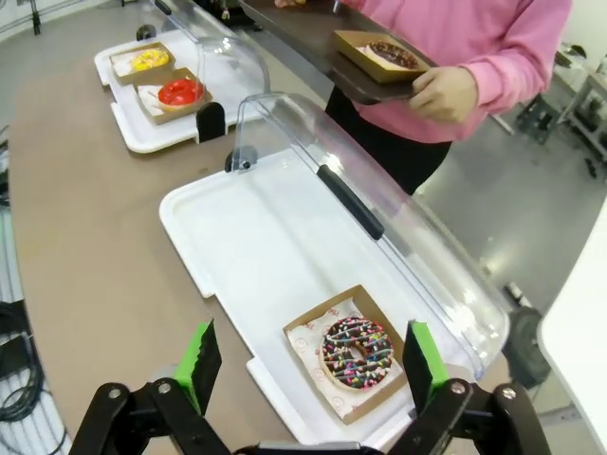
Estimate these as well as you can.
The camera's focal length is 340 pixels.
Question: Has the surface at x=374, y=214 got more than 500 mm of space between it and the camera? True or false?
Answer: false

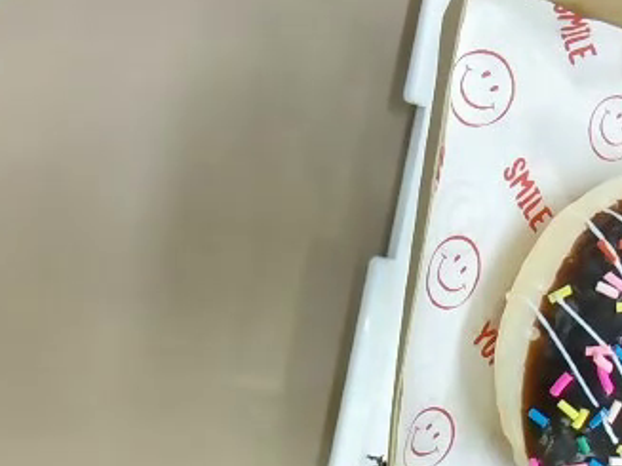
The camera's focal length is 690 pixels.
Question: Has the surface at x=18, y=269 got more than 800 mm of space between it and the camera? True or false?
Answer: false

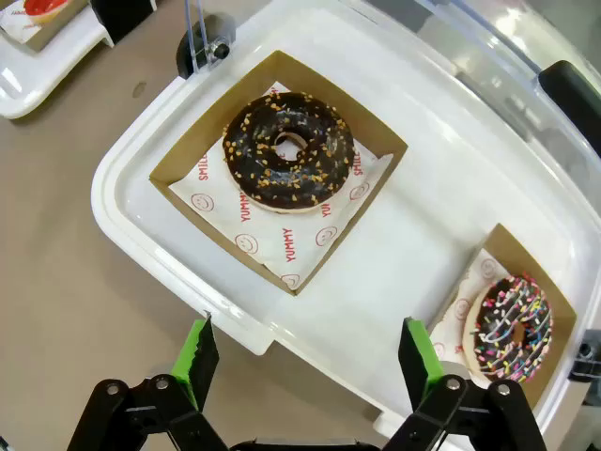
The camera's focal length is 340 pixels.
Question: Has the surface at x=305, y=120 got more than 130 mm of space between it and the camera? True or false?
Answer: true

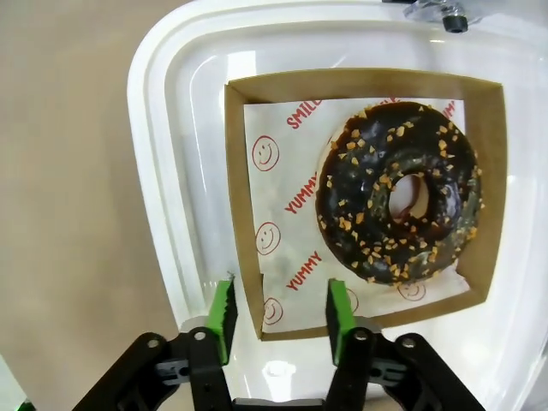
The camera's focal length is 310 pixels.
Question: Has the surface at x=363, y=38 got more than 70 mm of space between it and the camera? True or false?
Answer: true

